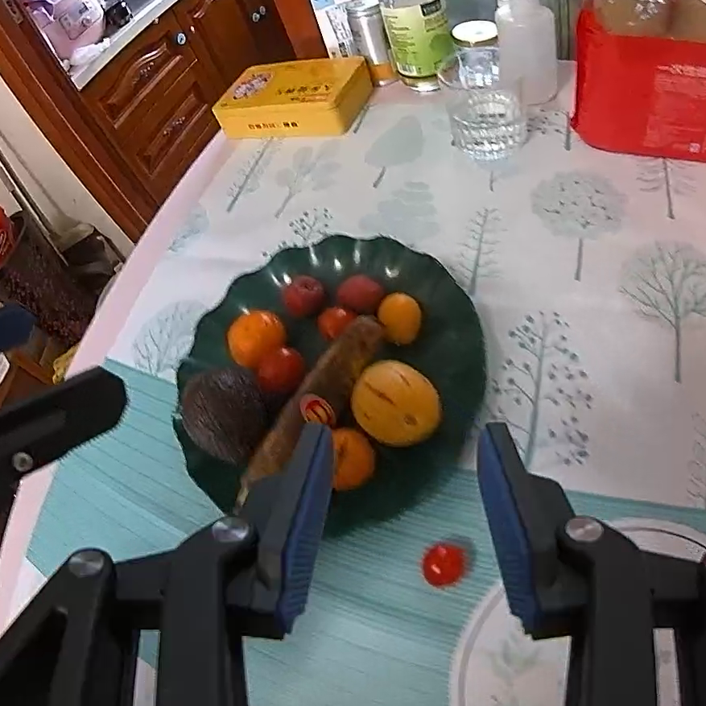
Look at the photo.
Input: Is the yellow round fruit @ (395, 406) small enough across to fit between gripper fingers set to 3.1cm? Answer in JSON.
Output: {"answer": false}
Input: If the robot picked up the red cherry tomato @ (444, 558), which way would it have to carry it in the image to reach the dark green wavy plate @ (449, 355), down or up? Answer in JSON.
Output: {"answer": "up"}
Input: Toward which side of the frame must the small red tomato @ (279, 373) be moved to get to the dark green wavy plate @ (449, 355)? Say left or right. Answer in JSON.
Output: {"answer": "right"}
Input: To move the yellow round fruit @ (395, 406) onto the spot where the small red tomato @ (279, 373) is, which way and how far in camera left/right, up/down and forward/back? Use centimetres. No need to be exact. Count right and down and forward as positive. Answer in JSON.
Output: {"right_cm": -8, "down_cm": -1, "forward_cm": 5}
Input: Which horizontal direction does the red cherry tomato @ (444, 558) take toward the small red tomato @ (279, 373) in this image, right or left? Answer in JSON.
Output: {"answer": "left"}
